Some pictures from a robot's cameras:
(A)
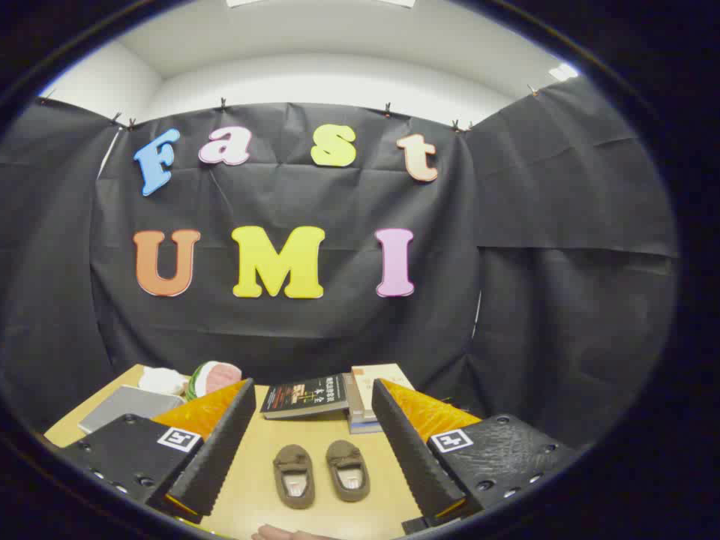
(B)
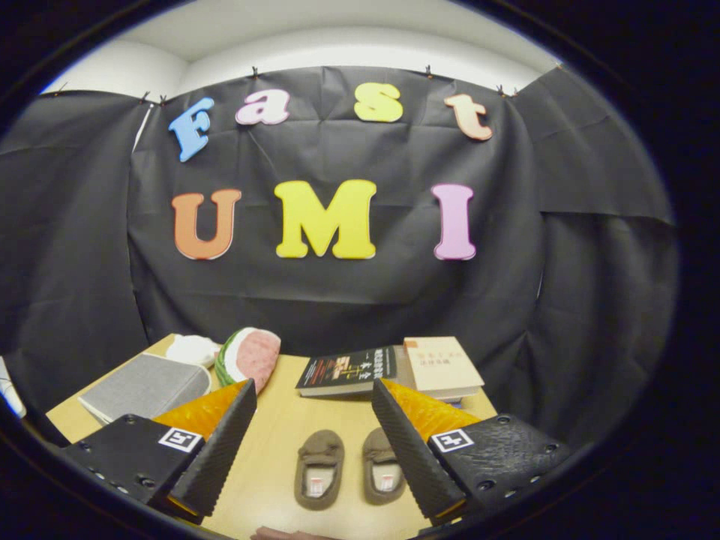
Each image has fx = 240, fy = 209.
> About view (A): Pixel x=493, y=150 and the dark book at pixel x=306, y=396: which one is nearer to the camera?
The closer one is the dark book at pixel x=306, y=396.
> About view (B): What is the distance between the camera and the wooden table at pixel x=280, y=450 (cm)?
Somewhere near 34.1 cm.
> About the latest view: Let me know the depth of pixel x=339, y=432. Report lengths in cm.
It's 42.4 cm away.
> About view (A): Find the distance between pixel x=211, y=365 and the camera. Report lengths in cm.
Somewhere near 61.8 cm.
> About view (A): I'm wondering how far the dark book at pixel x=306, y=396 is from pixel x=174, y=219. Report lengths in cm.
About 93.6 cm, straight-line.
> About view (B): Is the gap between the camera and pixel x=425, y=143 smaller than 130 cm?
yes
